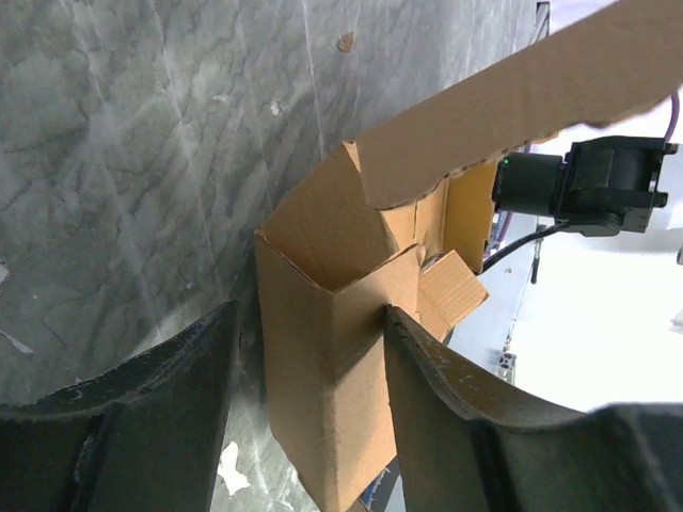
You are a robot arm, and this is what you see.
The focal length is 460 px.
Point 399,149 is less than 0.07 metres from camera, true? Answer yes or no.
no
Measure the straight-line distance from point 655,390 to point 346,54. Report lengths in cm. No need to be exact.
approx. 119 centimetres
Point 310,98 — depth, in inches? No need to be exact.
approx. 8 inches
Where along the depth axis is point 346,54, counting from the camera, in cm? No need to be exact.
approx. 21 centimetres
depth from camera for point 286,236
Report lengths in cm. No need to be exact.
approx. 15 centimetres
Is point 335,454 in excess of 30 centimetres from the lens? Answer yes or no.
no
